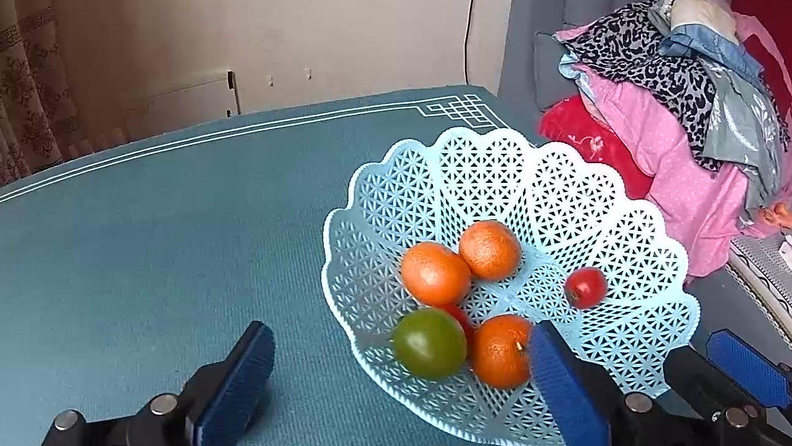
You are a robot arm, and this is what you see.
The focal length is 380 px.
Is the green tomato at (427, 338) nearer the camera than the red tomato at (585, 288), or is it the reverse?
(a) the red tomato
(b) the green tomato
b
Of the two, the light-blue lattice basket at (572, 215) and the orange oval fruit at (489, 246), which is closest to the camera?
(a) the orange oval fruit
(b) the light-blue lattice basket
a
